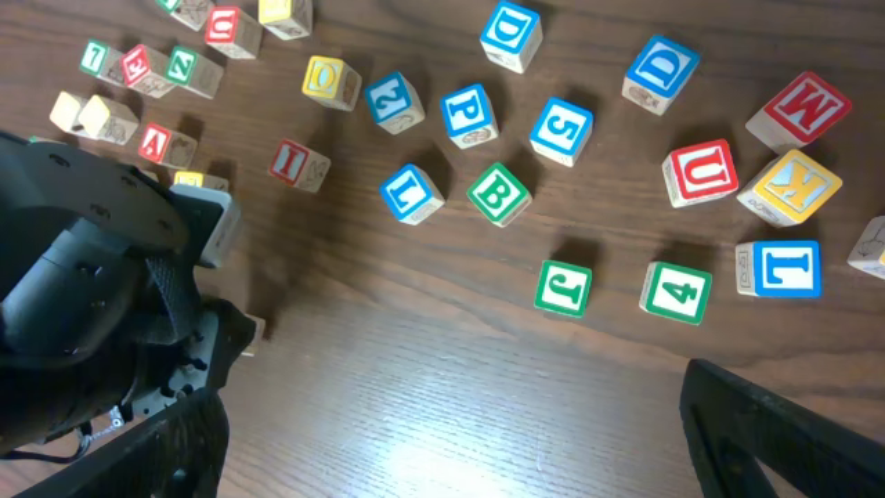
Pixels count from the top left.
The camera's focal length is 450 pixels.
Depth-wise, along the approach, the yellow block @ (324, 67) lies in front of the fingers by 11.3 inches.
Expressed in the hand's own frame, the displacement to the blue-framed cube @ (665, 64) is 5.2 inches to the right, 2.4 inches up and 8.4 inches forward.
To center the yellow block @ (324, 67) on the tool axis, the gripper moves 3.4 inches to the left and 2.2 inches up.
